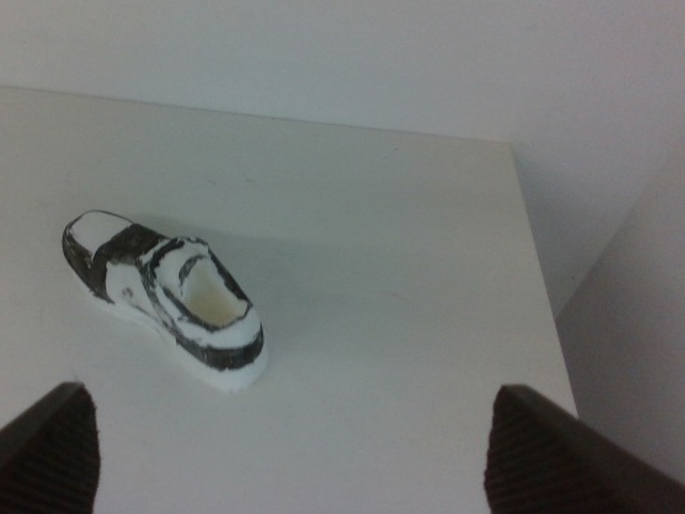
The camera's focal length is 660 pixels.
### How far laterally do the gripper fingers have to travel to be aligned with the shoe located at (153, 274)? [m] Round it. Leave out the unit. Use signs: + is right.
-0.07

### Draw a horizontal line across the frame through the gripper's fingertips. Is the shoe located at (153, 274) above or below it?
above

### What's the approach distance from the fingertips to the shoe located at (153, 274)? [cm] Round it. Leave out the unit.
26

